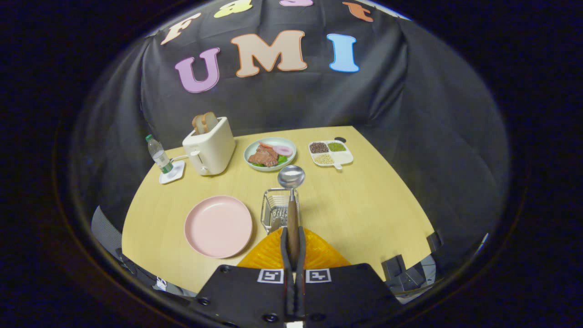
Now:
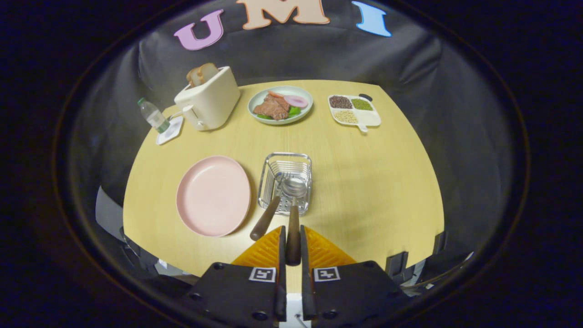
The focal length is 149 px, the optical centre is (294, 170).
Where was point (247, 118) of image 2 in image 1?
[243, 166]
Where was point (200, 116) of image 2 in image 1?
[205, 162]
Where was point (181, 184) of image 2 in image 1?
[188, 218]
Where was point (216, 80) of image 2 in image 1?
[218, 130]
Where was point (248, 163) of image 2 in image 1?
[248, 202]
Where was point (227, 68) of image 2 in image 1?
[225, 119]
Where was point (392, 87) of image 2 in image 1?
[364, 124]
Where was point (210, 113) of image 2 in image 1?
[213, 160]
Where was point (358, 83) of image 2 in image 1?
[333, 127]
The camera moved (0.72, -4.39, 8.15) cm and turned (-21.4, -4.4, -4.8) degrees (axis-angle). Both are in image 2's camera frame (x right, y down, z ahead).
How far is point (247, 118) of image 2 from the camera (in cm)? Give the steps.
Same point in image 1: (243, 166)
Lens distortion: too large to triangulate
Depth by eye ~ 43.8 cm
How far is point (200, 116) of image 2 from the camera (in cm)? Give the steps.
Same point in image 1: (205, 162)
Lens distortion: too large to triangulate
Depth by eye ~ 34.8 cm
